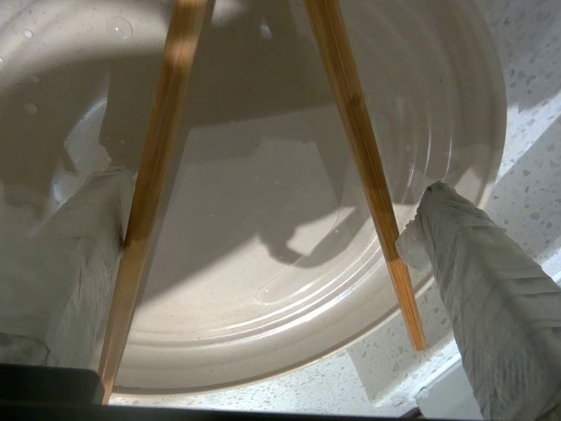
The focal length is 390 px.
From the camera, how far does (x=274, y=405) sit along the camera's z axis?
273 mm

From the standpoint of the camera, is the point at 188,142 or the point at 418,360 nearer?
the point at 188,142

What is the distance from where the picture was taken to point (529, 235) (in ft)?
0.585

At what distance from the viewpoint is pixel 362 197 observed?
170mm

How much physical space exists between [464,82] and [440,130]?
0.063 ft

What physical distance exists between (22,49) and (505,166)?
0.640 feet

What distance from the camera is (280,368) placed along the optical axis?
0.649 feet

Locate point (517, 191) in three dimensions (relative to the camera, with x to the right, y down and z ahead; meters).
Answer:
(0.104, -0.008, 0.185)

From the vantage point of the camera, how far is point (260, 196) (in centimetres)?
15.7

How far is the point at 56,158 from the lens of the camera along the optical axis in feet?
0.405

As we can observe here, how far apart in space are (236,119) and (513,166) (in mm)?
131

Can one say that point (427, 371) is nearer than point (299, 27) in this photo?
No

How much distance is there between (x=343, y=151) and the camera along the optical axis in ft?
0.503

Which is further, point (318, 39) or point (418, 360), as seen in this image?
point (418, 360)

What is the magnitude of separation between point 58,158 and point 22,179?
1.4cm

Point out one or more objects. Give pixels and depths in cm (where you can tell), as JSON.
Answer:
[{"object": "plate", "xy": [177, 193], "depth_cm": 14.6}, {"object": "chopsticks", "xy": [363, 150]}]

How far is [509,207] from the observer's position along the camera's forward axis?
0.186 m

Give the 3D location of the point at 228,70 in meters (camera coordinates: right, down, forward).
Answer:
(-0.017, -0.045, 0.125)
